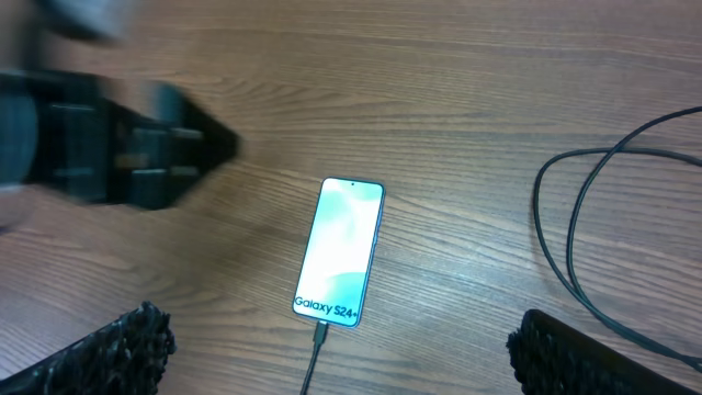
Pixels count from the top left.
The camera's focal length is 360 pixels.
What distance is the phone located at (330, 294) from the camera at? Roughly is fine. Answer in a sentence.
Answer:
I'd say 38 cm.
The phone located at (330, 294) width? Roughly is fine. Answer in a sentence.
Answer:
My estimate is 7 cm.
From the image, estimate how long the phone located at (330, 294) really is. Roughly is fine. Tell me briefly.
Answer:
Looks like 16 cm.
